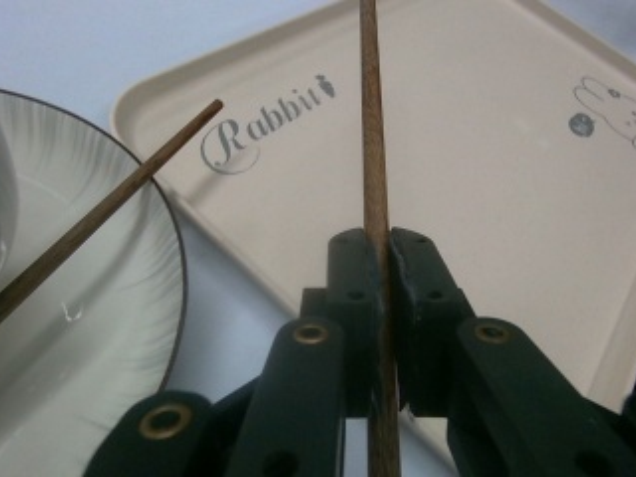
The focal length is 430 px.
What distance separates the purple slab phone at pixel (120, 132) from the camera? I don't see any purple slab phone in this image.
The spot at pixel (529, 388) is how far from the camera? 5.7 cm
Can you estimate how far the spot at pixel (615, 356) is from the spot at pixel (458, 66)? 21.3 cm
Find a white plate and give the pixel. (128, 328)
